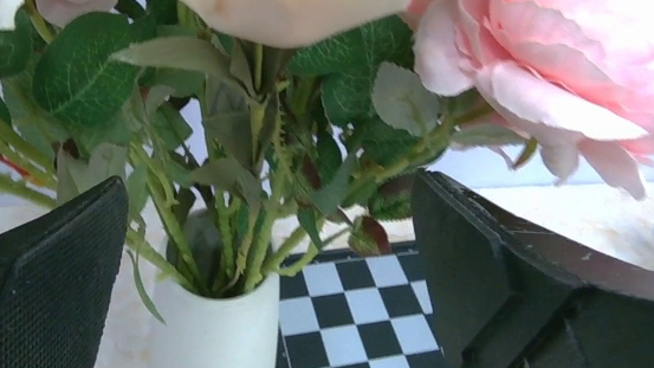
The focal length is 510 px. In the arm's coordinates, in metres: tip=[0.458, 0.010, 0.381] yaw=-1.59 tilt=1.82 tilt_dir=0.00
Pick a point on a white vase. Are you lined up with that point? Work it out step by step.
White vase: pixel (213, 348)
Going straight down, the gripper lands: below the image
Gap right in the image ≈ -0.020 m
Gap up in the image ≈ 0.053 m
Image right, in the arm's axes = (cos(yaw), sin(yaw)) = (cos(-1.59), sin(-1.59)) = (-0.019, -1.000)
Image up, in the arm's axes = (-sin(yaw), cos(yaw)) = (1.000, -0.019)
Move = gap right × image right + gap up × image up = -0.020 × (-0.019, -1.000) + 0.053 × (1.000, -0.019) = (0.053, 0.019) m
Target = tip + move = (0.458, 0.010) + (0.053, 0.019) = (0.511, 0.029) m
Distance to move = √(0.053² + 0.019²) = 0.056 m
Lined up (within 0.02 m)? 0.056 ≥ 0.02, so no
